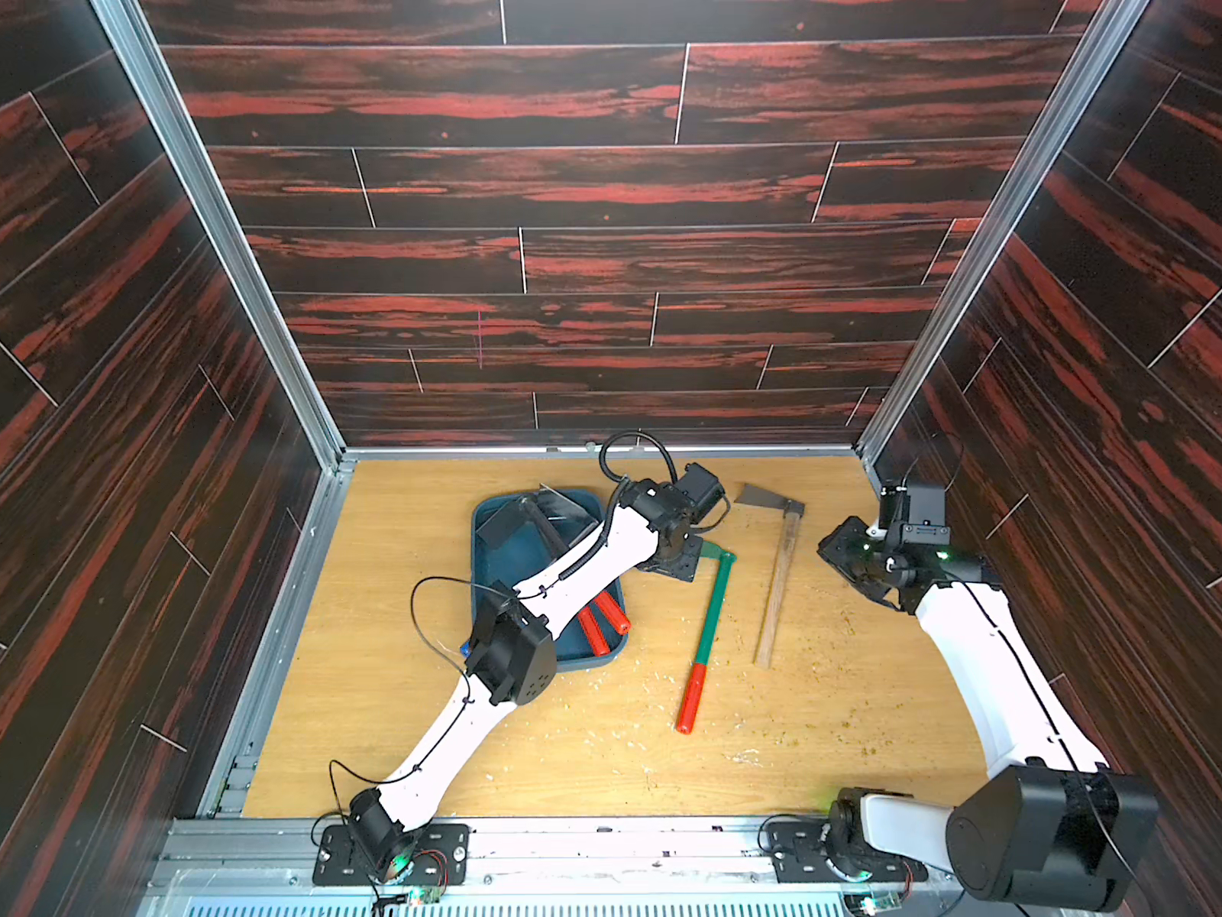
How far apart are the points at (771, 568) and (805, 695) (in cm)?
23.6
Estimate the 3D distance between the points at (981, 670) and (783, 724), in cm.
43.8
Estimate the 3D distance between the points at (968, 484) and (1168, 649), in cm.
37.2
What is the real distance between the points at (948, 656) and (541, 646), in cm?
38.4
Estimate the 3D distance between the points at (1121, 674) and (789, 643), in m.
0.404
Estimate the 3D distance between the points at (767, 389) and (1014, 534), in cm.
48.8
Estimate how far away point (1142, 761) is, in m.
0.660
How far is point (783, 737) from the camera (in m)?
0.855
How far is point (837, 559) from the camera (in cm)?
74.0
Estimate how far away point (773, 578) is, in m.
1.015
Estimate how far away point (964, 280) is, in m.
0.925
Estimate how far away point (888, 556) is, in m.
0.609
